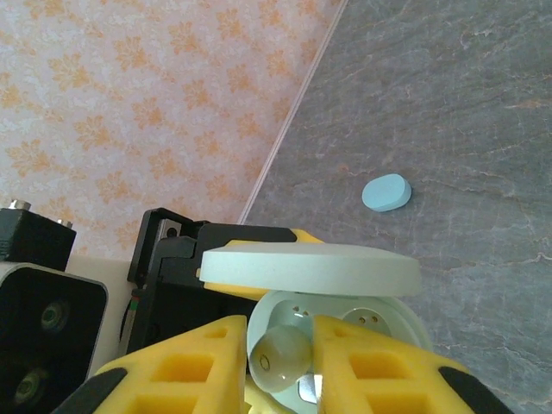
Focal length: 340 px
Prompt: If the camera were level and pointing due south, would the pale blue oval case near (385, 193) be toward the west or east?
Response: West

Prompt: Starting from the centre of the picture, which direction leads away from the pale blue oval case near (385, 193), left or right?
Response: Left

